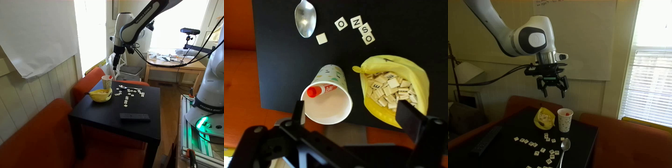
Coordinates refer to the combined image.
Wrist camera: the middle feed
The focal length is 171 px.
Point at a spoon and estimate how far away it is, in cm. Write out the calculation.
Pixel: (305, 19)
Endpoints: (295, 19), (316, 19)
Span in the image = 316 − 295 = 21 px
True span ≈ 4.0 cm
Distance = focal length × true span / span in the image = 171 × 4.0 / 21 = 32.6 cm
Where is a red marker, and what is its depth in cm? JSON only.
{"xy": [321, 91], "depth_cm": 29.1}
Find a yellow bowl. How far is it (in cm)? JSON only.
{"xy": [422, 86], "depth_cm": 30.9}
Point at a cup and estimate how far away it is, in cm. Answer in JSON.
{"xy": [335, 74], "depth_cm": 31.5}
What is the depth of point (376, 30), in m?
0.32
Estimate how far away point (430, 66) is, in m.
0.34
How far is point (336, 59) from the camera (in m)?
0.36
